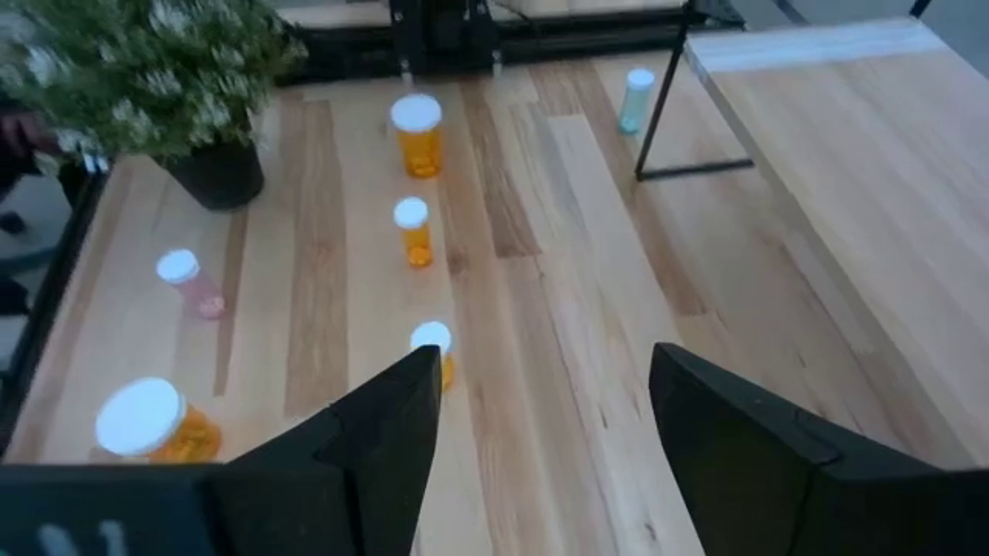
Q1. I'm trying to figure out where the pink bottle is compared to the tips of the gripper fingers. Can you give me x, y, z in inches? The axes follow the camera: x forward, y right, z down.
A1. (9.8, -9.6, -1.0)

